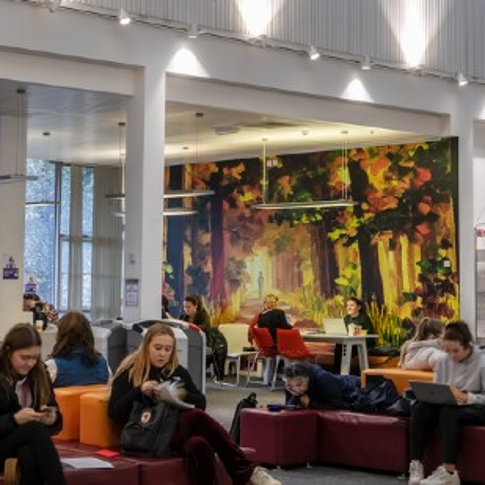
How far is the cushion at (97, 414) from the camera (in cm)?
733.6
